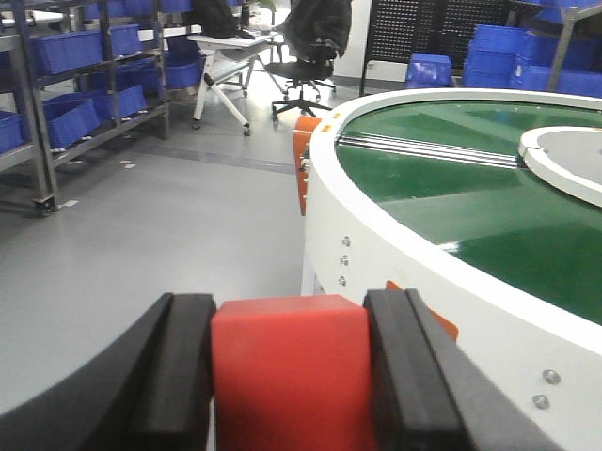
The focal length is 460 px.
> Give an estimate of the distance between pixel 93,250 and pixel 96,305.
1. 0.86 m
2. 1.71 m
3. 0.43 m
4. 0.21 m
3.
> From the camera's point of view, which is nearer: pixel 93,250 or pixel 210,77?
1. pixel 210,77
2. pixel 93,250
2.
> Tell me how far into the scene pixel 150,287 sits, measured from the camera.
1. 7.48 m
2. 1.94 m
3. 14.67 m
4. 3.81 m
2.
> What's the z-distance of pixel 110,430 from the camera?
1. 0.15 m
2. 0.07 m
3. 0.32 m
2.
